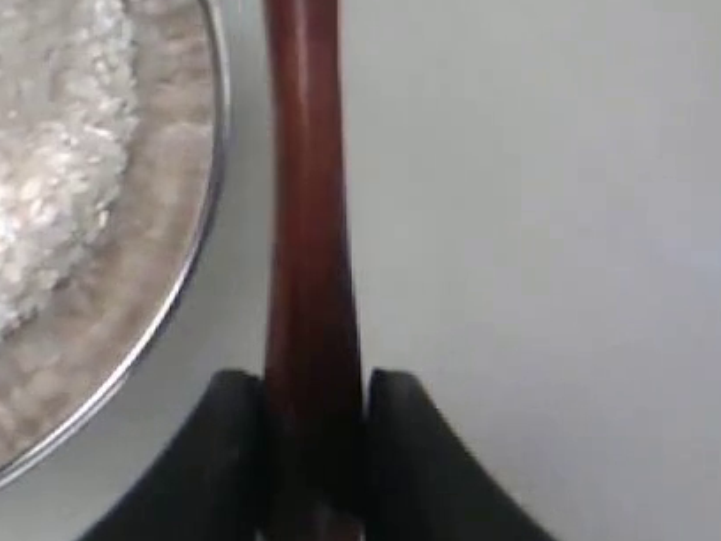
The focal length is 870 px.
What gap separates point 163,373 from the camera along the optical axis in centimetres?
24.5

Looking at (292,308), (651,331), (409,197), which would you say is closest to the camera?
(292,308)

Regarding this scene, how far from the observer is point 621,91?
311 millimetres

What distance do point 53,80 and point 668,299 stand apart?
0.27 metres

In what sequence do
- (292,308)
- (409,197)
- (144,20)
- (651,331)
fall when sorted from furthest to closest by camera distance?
(651,331) → (409,197) → (144,20) → (292,308)

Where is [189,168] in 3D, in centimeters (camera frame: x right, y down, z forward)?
(-3.3, -2.0, 16.9)

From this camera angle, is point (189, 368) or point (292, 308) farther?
point (189, 368)

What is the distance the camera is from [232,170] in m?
0.24

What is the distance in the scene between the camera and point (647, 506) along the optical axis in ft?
1.28

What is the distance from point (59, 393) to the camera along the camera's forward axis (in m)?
0.17

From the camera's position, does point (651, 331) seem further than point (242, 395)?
Yes

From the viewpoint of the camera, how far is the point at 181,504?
0.08m

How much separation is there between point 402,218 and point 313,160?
0.573 feet

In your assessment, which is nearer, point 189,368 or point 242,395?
point 242,395

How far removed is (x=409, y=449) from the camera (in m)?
0.10

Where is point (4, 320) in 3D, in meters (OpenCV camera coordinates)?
(-0.073, 0.010, 0.177)

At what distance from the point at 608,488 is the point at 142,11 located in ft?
0.94

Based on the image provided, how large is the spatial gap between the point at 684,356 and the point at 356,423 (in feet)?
0.98

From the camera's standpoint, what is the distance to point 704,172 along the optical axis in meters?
0.35

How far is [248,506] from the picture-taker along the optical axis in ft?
0.31

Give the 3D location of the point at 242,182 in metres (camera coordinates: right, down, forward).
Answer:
(-0.033, -0.024, 0.240)

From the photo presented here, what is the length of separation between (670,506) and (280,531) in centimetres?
33.2

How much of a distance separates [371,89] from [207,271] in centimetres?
7.2
